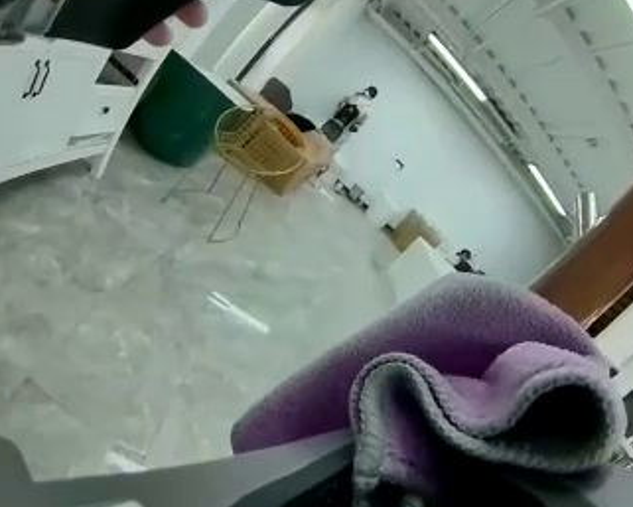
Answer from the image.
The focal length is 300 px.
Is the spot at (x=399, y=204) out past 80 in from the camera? yes
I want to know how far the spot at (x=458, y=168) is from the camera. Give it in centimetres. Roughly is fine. That's 444 cm.
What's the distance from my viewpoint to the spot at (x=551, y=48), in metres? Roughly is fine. 1.87 m from the camera.
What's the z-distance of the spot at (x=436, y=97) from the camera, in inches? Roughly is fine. 163 in or so.
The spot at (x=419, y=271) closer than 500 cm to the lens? yes
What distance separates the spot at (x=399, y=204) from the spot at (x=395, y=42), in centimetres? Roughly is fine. Roughly 255 cm in a straight line.
